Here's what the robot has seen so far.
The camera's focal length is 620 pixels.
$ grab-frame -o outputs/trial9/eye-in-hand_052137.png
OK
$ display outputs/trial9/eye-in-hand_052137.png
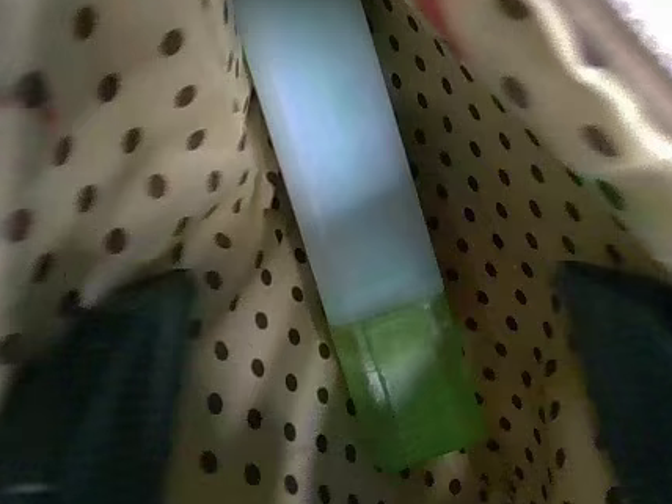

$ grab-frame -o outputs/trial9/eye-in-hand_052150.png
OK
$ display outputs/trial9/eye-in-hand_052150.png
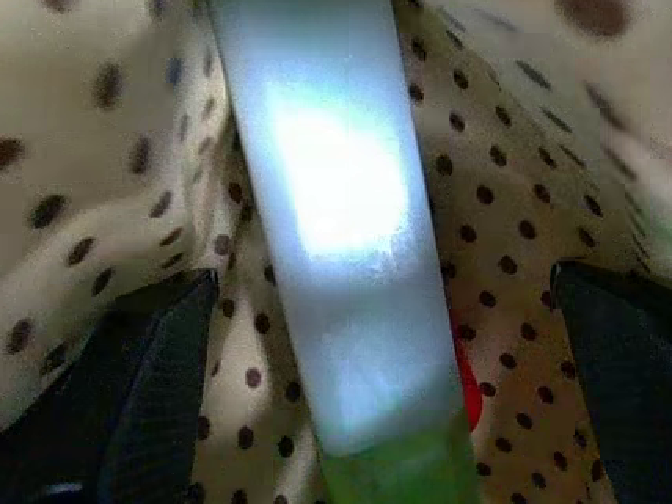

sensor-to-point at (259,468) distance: 112 millimeters
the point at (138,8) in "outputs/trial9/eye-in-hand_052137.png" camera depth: 72 millimeters
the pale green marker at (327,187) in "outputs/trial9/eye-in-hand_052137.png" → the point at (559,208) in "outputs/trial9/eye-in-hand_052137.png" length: 47 millimeters
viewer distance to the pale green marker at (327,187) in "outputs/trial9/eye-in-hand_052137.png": 130 millimeters
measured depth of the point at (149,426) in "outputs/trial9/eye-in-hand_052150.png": 68 millimeters
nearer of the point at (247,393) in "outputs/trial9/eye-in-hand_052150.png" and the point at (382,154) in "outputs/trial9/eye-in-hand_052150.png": The point at (382,154) in "outputs/trial9/eye-in-hand_052150.png"
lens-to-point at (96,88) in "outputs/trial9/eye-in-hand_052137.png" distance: 71 millimeters
